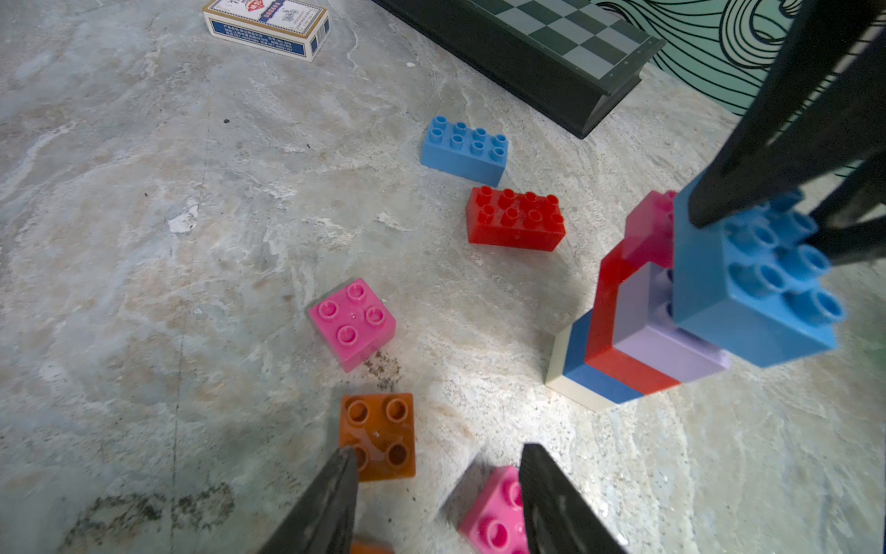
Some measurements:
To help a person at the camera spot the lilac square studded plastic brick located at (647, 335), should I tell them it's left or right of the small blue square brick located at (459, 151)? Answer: right
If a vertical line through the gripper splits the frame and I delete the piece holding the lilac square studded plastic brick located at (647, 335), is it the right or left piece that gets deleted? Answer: right
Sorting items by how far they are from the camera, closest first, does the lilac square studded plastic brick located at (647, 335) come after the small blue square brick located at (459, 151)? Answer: no
